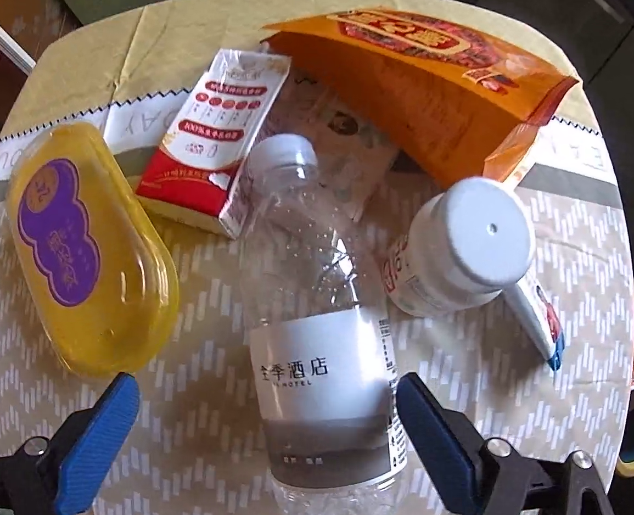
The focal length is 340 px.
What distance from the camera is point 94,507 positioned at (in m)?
0.141

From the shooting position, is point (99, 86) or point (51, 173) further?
point (99, 86)

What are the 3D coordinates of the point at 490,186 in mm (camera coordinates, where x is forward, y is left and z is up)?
(106, -62, 26)

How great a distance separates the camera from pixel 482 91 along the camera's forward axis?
0.405 feet

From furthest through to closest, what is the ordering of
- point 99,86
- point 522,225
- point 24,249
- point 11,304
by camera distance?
point 99,86, point 11,304, point 24,249, point 522,225

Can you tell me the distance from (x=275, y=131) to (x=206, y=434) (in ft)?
0.577

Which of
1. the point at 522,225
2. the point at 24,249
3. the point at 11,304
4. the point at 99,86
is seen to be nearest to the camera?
the point at 522,225

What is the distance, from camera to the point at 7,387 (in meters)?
0.158

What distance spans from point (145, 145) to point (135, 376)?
0.150 meters

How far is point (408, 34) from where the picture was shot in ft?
0.546

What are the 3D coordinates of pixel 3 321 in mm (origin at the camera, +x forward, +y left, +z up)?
(170, 235, -43)

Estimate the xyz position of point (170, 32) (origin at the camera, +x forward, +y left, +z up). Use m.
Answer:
(0.230, 0.118, 0.204)

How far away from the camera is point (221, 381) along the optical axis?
165 millimetres

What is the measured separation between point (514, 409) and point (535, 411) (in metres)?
0.019

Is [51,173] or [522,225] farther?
[51,173]

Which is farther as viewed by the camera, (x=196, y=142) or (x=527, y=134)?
(x=196, y=142)

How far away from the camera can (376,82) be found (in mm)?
158

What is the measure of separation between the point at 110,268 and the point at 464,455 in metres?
0.150

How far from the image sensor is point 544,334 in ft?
0.490

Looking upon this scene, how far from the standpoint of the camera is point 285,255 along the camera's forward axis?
0.405ft

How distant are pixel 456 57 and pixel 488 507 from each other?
0.624 feet

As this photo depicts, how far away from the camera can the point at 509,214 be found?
0.104 metres

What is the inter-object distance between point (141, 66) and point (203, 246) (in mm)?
177
